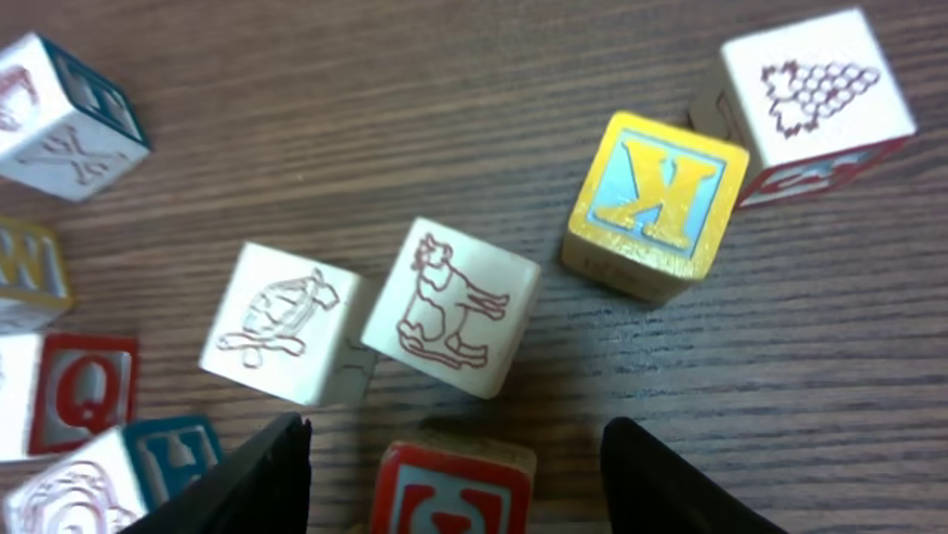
Could you check whether the gripper is right or left of the yellow-faced cube located at [656, 196] in this image? Left.
Does the distance from the fingertips to the animal cube located at [449, 309], in a straight line, come to more than 0.061 m? Yes or no? No.
Vertical direction only, in the image: which way is the yellow-faced cube located at [656, 196] from the animal cube located at [449, 309], up or down? Up.
Assuming the animal cube located at [449, 309] stays put, should the red-lettered cube located at [449, 497] be carried down or up in the picture to reach it? Up.
gripper too close to the line-drawing cube located at [282, 322]. which way should it move sideways, left or right? Right.
Toward which side of the frame must the red-lettered cube located at [449, 497] be moved to get to the yellow-faced cube located at [656, 196]? Say left or right. Right.
quick one: in the image, would the yellow-faced cube located at [656, 196] go down or up to get to the line-drawing cube located at [282, 322]? Down.
